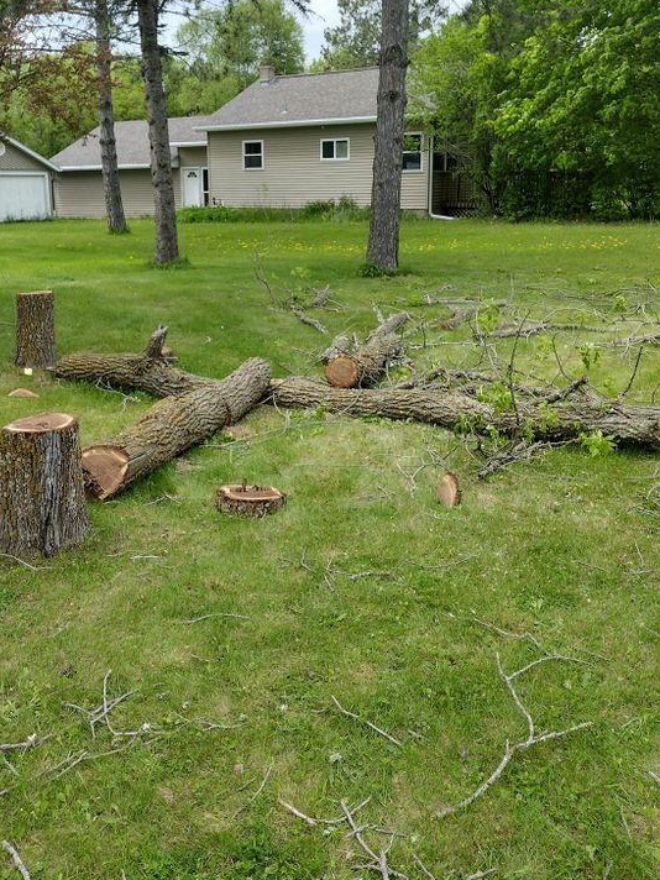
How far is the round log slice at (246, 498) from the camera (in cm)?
440.6
